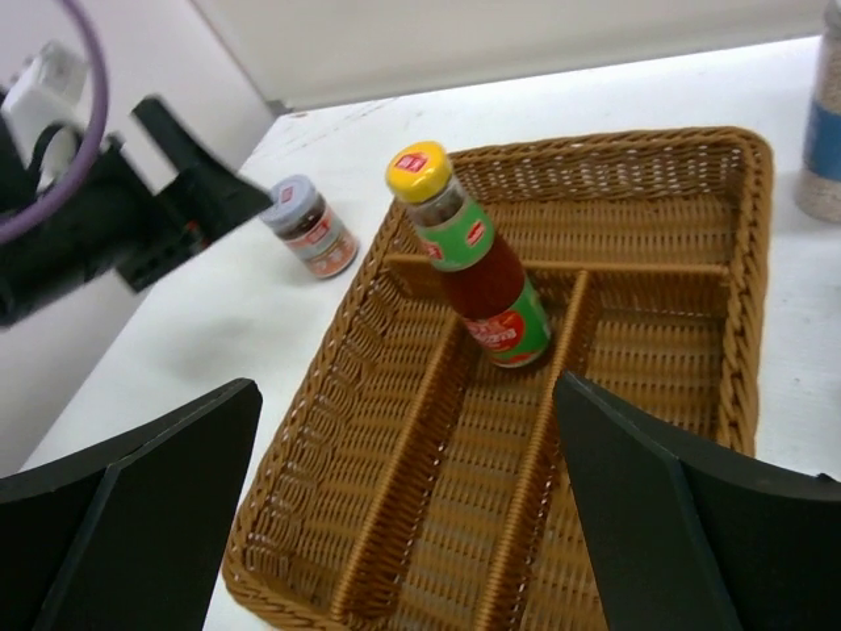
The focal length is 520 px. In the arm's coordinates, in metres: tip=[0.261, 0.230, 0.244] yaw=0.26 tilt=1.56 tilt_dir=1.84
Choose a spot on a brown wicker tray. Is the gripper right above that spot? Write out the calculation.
Brown wicker tray: pixel (749, 264)
Spot straight below the gripper: (571, 564)
Offset right in the picture: about 0.142 m
Offset up in the picture: about 0.132 m
Picture right, in the arm's axes = (cos(yaw), sin(yaw)) = (cos(0.26), sin(0.26)) = (0.966, 0.257)
Picture up, in the arm's axes = (-sin(yaw), cos(yaw)) = (-0.257, 0.966)
Move = offset right * picture right + offset up * picture up = 0.142 * (0.966, 0.257) + 0.132 * (-0.257, 0.966) = (0.103, 0.164) m
Goal = tip + move = (0.261, 0.230) + (0.103, 0.164) = (0.364, 0.394) m
Length of the move = sqrt(0.103^2 + 0.164^2) = 0.194 m
Lined up (within 0.02 m)? 0.194 >= 0.02, so no
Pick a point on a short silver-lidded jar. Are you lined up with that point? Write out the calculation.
Short silver-lidded jar: pixel (305, 224)
Spot straight below the gripper: (571, 564)
Offset right in the picture: about -0.179 m
Offset up in the picture: about 0.307 m
Picture right, in the arm's axes = (cos(yaw), sin(yaw)) = (cos(0.26), sin(0.26)) = (0.966, 0.257)
Picture up, in the arm's axes = (-sin(yaw), cos(yaw)) = (-0.257, 0.966)
Move = offset right * picture right + offset up * picture up = -0.179 * (0.966, 0.257) + 0.307 * (-0.257, 0.966) = (-0.252, 0.251) m
Goal = tip + move = (0.261, 0.230) + (-0.252, 0.251) = (0.009, 0.481) m
Length of the move = sqrt((-0.252)^2 + 0.251^2) = 0.356 m
Lined up (within 0.02 m)? 0.356 >= 0.02, so no
